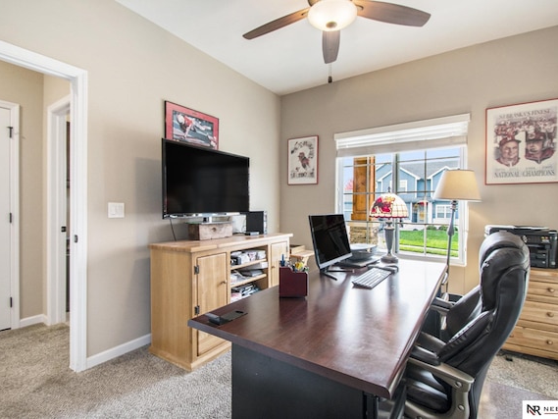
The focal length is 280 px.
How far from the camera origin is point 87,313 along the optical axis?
2109 mm

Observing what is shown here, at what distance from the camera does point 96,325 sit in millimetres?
2161

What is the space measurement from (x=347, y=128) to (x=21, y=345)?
3.98m

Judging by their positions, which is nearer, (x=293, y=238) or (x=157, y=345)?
(x=157, y=345)

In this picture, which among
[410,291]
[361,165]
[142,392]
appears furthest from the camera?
[361,165]

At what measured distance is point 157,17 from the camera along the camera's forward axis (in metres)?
2.43

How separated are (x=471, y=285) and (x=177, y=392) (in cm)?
289

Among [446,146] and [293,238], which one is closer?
[446,146]

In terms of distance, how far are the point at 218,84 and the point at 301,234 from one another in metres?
2.16

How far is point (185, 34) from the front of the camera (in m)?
2.68

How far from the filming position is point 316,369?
0.80 metres

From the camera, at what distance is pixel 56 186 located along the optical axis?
2893 millimetres

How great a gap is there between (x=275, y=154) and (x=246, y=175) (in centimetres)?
114

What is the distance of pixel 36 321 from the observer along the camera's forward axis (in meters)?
2.93

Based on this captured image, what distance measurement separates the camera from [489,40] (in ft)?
9.01

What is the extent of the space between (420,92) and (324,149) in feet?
4.16

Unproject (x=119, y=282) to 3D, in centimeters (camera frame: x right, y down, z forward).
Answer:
(-130, 59, 230)

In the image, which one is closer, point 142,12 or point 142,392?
point 142,392

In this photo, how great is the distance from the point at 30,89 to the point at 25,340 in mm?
2441

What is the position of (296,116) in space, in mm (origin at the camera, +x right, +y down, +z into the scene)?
(252, -1326, 3999)

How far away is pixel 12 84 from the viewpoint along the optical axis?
277cm

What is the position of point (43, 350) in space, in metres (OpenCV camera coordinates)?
(-1.96, 1.18, 2.35)

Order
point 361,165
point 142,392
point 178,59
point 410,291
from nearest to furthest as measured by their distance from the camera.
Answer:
point 410,291 → point 142,392 → point 178,59 → point 361,165
